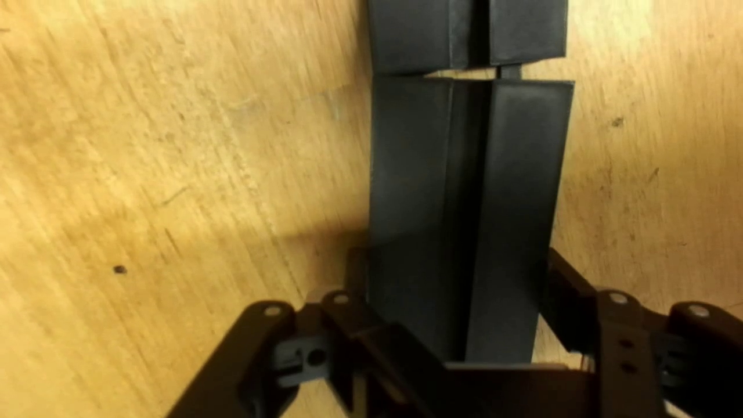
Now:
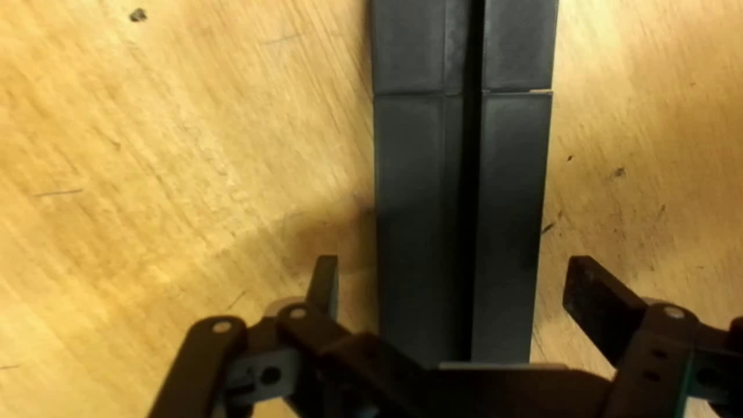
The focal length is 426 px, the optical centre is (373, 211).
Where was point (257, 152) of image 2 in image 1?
[220, 22]
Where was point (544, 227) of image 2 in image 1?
hidden
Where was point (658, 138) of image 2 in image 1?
[664, 90]
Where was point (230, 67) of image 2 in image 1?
out of view
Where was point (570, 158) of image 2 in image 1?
hidden
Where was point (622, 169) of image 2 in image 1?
[621, 120]
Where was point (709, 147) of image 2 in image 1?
[715, 111]
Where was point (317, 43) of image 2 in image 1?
out of view
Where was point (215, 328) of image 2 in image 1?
on the gripper
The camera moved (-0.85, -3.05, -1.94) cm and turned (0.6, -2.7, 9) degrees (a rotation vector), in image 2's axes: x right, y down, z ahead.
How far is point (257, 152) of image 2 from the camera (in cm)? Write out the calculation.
In image 1: (220, 22)
Lens distortion: small
With the camera's turn undone = (220, 22) rotated by (-0.6, 2.7, -9) degrees = (216, 55)
Shift in y = 55 - 152 = -97 px
Pixels from centre = 55 - 211 = -156 px
Depth = (focal length * move down - pixels from centre * move ahead) / shift = (426 * (-3.05) - (-156) * (-1.94)) / (-97) = (-1299.3 - 302.64) / (-97) = -1601.94 / (-97) = 16.5 cm
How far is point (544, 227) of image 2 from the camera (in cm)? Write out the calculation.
In image 1: hidden, so can't triangulate
Depth: about 18.1 cm
